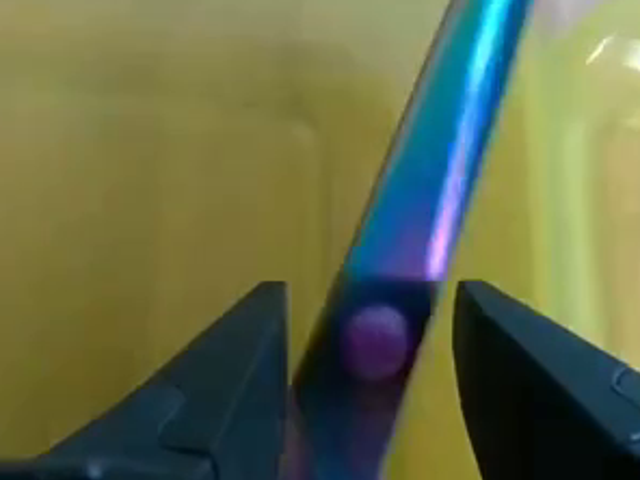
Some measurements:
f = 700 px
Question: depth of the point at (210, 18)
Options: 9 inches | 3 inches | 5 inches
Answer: 5 inches

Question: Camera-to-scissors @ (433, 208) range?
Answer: 4 inches

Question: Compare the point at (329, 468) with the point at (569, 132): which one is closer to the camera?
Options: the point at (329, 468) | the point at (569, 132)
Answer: the point at (329, 468)

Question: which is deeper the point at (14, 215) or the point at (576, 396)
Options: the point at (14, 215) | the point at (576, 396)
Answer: the point at (14, 215)

